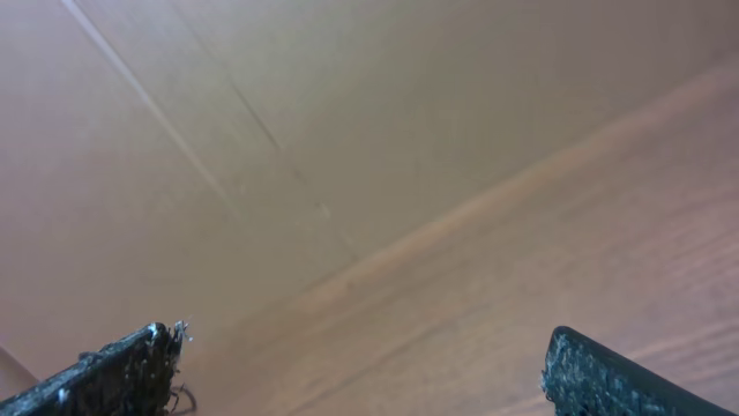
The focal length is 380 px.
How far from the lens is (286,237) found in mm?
674

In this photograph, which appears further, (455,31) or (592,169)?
(455,31)

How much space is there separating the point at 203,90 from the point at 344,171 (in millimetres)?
259

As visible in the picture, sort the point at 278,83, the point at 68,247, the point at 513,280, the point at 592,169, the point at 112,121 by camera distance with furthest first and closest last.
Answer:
the point at 68,247 → the point at 112,121 → the point at 278,83 → the point at 592,169 → the point at 513,280

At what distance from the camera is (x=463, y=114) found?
1.891 feet

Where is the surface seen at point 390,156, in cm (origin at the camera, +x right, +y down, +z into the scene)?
(4.0, -8.0, 60.9)

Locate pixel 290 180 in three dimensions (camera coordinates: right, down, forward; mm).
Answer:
(-129, -43, 638)

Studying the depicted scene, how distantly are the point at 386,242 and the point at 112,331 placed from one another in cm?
61.8

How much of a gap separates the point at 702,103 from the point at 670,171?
14.7cm

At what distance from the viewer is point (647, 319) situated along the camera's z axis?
277 millimetres

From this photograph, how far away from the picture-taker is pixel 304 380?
0.467 m

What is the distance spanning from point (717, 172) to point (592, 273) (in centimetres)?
15.8

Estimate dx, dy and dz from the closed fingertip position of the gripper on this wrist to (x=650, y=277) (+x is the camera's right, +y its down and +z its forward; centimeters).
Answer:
(23.2, 2.4, 20.8)

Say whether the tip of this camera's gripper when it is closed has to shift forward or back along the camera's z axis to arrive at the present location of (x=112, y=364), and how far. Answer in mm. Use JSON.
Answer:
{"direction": "back", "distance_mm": 25}

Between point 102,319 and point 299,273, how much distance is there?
0.450 meters

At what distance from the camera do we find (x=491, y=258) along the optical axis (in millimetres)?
452

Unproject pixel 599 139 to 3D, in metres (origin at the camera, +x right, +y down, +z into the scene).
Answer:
(0.336, -0.096, 0.535)

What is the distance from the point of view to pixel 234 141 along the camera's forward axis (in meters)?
0.622

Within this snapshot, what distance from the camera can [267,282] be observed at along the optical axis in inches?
27.90

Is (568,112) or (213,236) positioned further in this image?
(213,236)

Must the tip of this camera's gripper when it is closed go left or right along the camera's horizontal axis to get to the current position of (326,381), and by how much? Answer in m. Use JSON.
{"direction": "left", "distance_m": 0.047}

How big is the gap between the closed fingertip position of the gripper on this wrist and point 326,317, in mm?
498

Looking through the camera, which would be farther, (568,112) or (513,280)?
(568,112)

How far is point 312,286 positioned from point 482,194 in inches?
13.63

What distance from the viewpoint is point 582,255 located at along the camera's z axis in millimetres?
367

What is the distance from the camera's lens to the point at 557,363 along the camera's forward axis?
0.298 feet

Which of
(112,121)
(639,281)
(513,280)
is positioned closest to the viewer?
(639,281)
